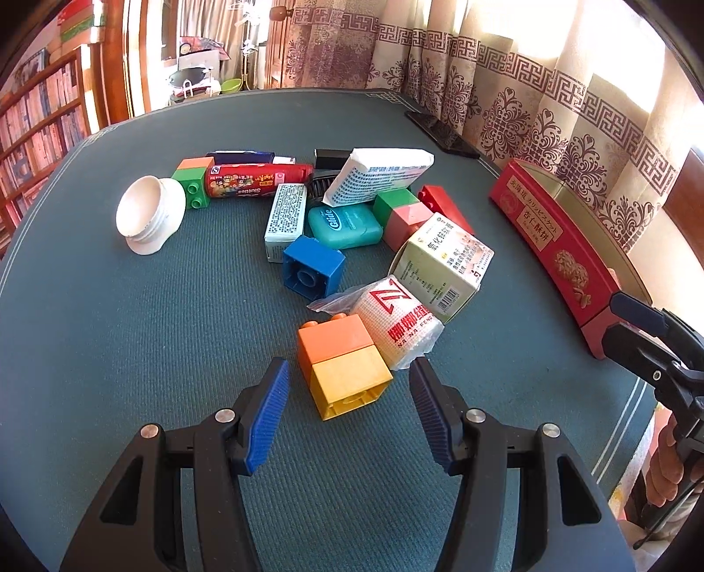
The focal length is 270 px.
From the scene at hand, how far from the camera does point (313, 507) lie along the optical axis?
9.9 centimetres

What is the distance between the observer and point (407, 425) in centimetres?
13.1

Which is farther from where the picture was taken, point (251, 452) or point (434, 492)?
point (434, 492)

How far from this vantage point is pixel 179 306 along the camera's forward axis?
149 millimetres

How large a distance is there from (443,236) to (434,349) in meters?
0.071

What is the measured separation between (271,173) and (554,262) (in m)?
0.279

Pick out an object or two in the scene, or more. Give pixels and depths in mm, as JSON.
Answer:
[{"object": "green felt tabletop", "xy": [132, 335], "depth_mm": 131}, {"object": "stacked orange-and-yellow plastic building block", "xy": [343, 368], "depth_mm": 112}]

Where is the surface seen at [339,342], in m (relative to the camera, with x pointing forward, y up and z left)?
(0.119, -0.021, 0.004)

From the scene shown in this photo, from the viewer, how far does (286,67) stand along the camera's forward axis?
46.2 cm

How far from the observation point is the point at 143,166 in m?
0.233

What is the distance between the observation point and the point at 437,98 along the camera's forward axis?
427 mm

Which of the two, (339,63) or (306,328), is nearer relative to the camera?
(306,328)

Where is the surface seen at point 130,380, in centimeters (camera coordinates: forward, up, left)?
(11.5, -5.1, 12.9)

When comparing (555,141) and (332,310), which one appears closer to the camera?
(332,310)

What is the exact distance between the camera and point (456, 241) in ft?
0.519

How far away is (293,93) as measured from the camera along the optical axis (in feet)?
1.394

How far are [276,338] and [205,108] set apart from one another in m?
0.466

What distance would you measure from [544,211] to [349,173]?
210mm
